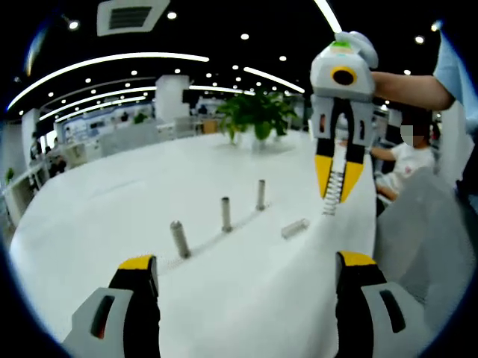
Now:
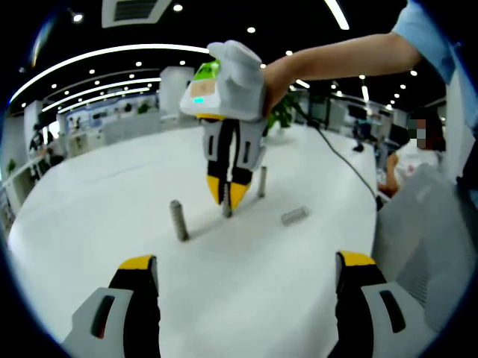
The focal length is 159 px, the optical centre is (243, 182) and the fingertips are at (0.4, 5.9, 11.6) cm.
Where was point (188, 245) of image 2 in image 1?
[189, 262]
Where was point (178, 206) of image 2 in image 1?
[179, 226]
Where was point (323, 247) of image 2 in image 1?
[322, 258]
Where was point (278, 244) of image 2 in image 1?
[278, 257]
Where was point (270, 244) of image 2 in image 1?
[269, 257]
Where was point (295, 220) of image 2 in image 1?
[295, 233]
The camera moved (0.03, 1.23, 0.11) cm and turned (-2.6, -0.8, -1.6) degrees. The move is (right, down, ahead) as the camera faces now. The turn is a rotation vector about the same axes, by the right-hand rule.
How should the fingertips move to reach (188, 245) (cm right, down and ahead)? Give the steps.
Same point in image 1: (189, 262)
Lens distortion: too large to triangulate
Depth ≈ 18.3 cm
Right of the camera ≈ -7.1 cm
Down from the camera ≈ 8.0 cm
Offset = (right, down, depth) - fingertips = (-7.1, 8.0, 18.3) - (0.4, 5.9, 11.6) = (-7.5, 2.1, 6.7) cm
Would the fingertips close on that exact spot? no
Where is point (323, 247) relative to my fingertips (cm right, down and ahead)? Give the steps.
Same point in image 1: (322, 258)
Lens distortion: too large to triangulate
Depth ≈ 18.5 cm
Right of the camera ≈ 10.8 cm
Down from the camera ≈ 8.9 cm
Offset = (right, down, depth) - fingertips = (10.8, 8.9, 18.5) - (0.4, 5.9, 11.6) = (10.4, 3.0, 6.9) cm
Would the fingertips close on that exact spot? no
